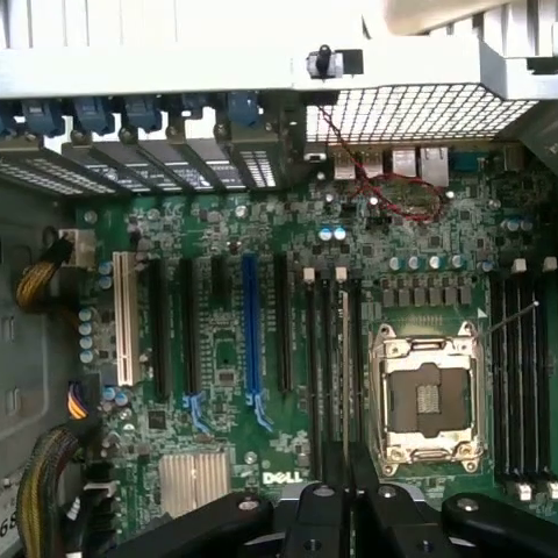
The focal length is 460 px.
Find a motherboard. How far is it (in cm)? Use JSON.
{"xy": [262, 326], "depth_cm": 30.9}
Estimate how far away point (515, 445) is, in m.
0.308
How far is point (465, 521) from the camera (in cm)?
9.5
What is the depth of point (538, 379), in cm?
30.9
